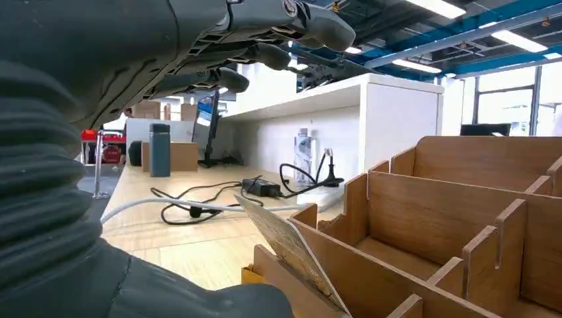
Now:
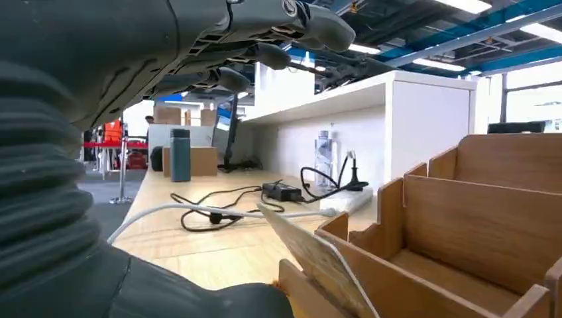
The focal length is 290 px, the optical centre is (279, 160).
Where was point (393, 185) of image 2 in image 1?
[358, 180]
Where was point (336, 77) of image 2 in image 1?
[315, 77]
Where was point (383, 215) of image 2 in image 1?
[349, 207]
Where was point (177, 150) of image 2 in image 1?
[157, 145]
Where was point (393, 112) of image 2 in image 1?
[368, 113]
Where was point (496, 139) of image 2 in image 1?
[447, 140]
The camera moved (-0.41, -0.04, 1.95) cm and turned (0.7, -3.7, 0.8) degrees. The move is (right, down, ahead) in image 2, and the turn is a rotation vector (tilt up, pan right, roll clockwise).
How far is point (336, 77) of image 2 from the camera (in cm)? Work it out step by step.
In image 1: (315, 77)
Lens distortion: small
Corrected for the turn = (315, 77) rotated by (-0.7, 3.7, -0.8) degrees = (333, 79)
Parallax in x = 333 - 336 = -3 px, too small to triangulate
Estimated depth ≈ 64.5 cm
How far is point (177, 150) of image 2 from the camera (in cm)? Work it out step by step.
In image 1: (157, 145)
Lens distortion: small
Corrected for the turn = (157, 145) rotated by (-0.7, 3.7, -0.8) degrees = (178, 150)
Parallax in x = 178 - 177 = 1 px, too small to triangulate
Estimated depth ≈ 103.2 cm
